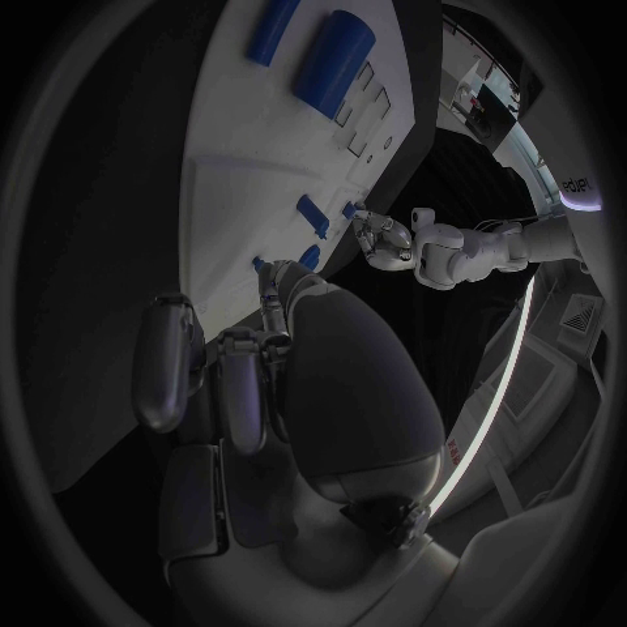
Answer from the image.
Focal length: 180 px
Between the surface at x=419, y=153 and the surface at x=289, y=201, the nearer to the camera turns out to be the surface at x=289, y=201.
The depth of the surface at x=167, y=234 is ten centimetres.
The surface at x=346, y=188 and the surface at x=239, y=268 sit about twenty centimetres from each other.
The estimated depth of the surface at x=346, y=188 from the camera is twenty-five centimetres.
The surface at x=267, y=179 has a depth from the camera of twelve centimetres.
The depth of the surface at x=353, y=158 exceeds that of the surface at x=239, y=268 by four centimetres.
